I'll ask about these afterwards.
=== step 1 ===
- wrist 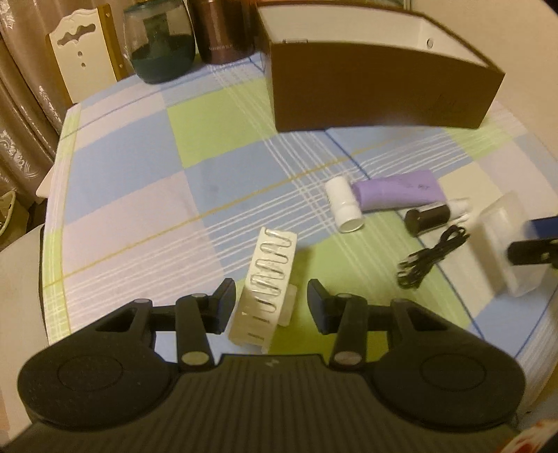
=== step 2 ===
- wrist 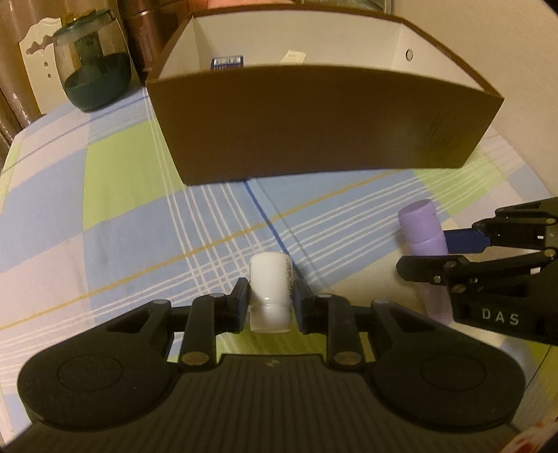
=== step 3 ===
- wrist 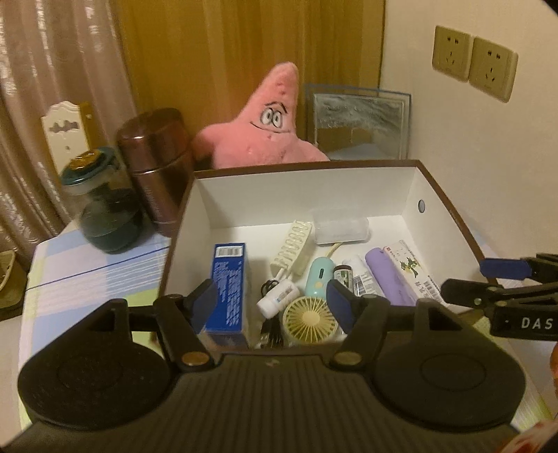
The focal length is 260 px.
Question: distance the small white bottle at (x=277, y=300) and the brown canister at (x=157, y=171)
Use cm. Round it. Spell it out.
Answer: twenty-four centimetres

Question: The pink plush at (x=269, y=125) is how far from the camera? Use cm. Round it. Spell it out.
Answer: thirty-nine centimetres

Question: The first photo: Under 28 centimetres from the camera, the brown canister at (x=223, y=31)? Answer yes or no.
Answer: no

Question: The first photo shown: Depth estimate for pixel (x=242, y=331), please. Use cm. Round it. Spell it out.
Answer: fifteen centimetres

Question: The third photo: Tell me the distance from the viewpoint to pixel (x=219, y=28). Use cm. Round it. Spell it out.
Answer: thirty-two centimetres

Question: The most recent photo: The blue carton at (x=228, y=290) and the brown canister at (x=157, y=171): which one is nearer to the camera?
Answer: the blue carton

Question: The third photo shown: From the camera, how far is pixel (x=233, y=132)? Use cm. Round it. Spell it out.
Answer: thirty-nine centimetres

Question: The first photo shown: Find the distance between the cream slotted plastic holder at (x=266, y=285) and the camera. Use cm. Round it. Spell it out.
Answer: seventeen centimetres

